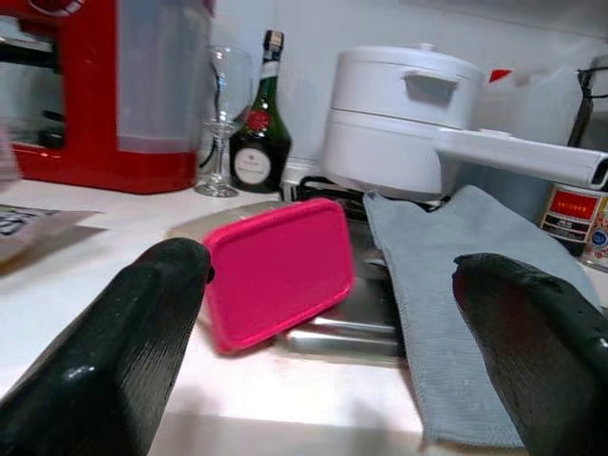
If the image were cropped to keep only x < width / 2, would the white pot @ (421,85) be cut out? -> yes
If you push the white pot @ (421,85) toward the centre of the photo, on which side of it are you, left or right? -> right
